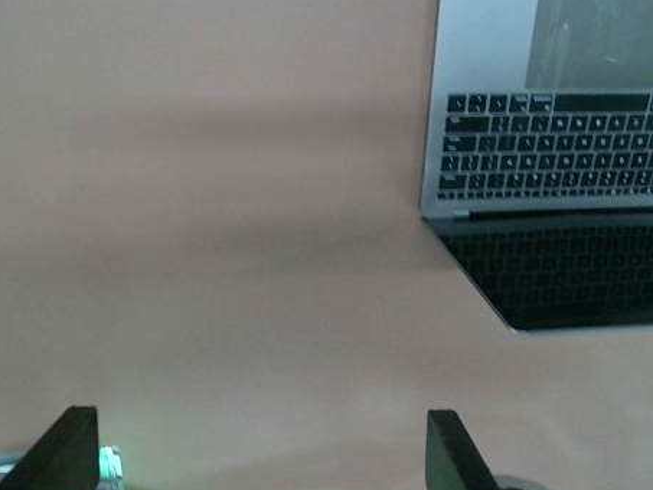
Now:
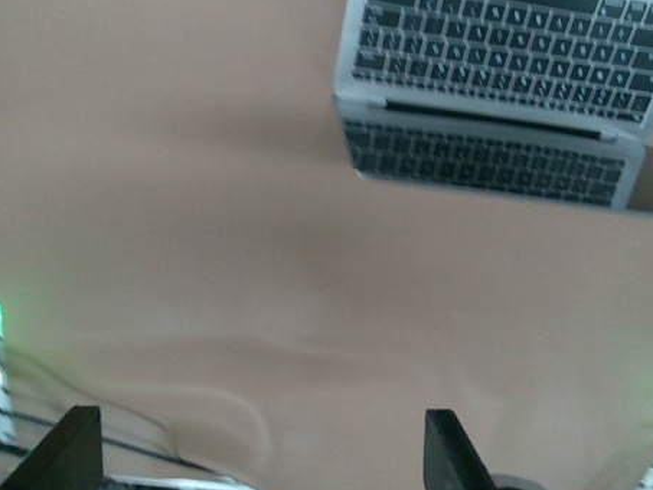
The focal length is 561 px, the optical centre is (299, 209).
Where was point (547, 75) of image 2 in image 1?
[610, 167]
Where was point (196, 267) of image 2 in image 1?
[306, 384]
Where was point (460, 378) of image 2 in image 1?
[558, 439]
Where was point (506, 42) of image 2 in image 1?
[572, 146]
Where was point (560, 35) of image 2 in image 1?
[618, 132]
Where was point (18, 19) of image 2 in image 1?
[126, 197]
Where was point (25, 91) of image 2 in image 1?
[136, 258]
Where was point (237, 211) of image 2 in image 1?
[340, 329]
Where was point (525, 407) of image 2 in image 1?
[621, 454]
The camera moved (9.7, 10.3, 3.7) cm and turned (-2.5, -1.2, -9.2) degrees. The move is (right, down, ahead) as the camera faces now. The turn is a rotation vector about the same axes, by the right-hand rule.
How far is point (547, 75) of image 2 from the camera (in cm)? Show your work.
Same point in image 1: (610, 167)
Lens distortion: small
With the camera's turn undone = (610, 167) rotated by (2.5, 1.2, 9.2) degrees = (631, 194)
Disparity in y = 194 - 75 = 119 px
Pixels from centre = 194 - 209 = -15 px
Depth = (focal length · move down - pixels from centre · move ahead) / disparity = (561 · 10.3 - (-15) · 3.7) / 119 = (5778.3 - (-55.5)) / 119 = 5833.8 / 119 = 49.0 cm
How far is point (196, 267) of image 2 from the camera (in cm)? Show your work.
Same point in image 1: (306, 384)
Lens distortion: small
With the camera's turn undone = (306, 384) rotated by (2.5, 1.2, 9.2) degrees = (292, 357)
Disparity in x = 292 - 196 = 96 px
Pixels from centre = 292 - 299 = -7 px
Depth = (focal length · move right - pixels from centre · move ahead) / disparity = (561 · 9.7 - (-7) · 3.7) / 96 = (5441.7 - (-25.9)) / 96 = 5467.6 / 96 = 57.0 cm
